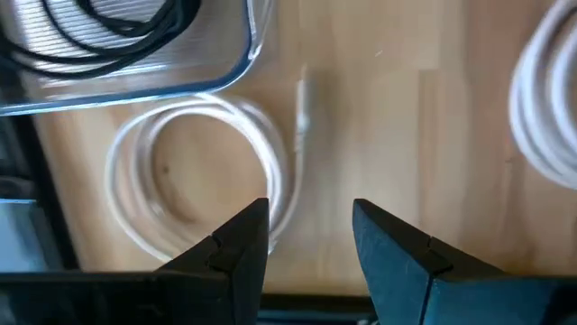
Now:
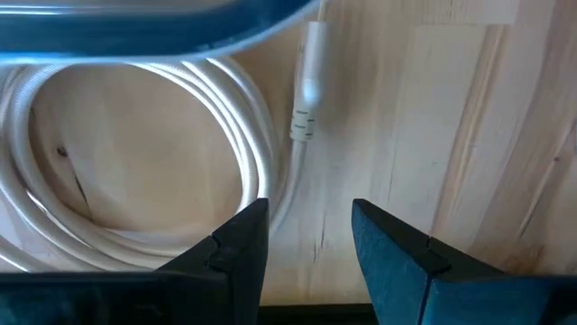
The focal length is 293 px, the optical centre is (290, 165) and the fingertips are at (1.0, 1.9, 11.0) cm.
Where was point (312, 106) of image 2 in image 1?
[305, 129]
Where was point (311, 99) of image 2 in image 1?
[304, 126]
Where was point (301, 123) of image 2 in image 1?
[299, 140]
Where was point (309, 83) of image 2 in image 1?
[302, 116]
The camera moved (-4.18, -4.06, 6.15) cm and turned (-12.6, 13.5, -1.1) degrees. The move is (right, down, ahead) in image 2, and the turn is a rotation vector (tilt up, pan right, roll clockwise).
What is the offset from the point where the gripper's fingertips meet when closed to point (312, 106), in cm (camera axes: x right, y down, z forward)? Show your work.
In image 1: (305, 129)
Lens distortion: small
With the camera's turn undone = (305, 129) rotated by (12.6, -13.5, 1.1) degrees = (235, 59)
Disparity in x = 235 - 312 = -77 px
Pixels from centre = 235 - 290 = -55 px
Depth = (focal length × move right - pixels from centre × move ahead) / disparity = (293 × (-4.18) - (-55) × 6.15) / (-77) = (-1224.74 - (-338.25)) / (-77) = -886.49 / (-77) = 11.5 cm
Right of the camera = (x - centre x) × depth / focal length = (312 - 290) × 11.5 / 293 = 0.9 cm
Down from the camera = (y - centre y) × depth / focal length = (106 - 165) × 11.5 / 293 = -2.3 cm
Offset = (right, down, depth) - fingertips = (0.9, -2.3, 11.5) - (1.0, 1.9, 11.0) = (-0.1, -4.2, 0.5) cm
If I closed now, would that point be between the fingertips? no
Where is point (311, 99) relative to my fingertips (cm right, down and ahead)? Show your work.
In image 1: (304, 126)
Lens distortion: small
With the camera's turn undone = (304, 126) rotated by (12.6, -13.5, 1.1) degrees = (234, 55)
Disparity in x = 234 - 311 = -77 px
Pixels from centre = 234 - 290 = -56 px
Depth = (focal length × move right - pixels from centre × move ahead) / disparity = (293 × (-4.18) - (-56) × 6.15) / (-77) = (-1224.74 - (-344.4)) / (-77) = -880.34 / (-77) = 11.4 cm
Right of the camera = (x - centre x) × depth / focal length = (311 - 290) × 11.4 / 293 = 0.8 cm
Down from the camera = (y - centre y) × depth / focal length = (99 - 165) × 11.4 / 293 = -2.6 cm
Offset = (right, down, depth) - fingertips = (0.8, -2.6, 11.4) - (1.0, 1.9, 11.0) = (-0.2, -4.5, 0.4) cm
If I closed now, would that point be between the fingertips? no
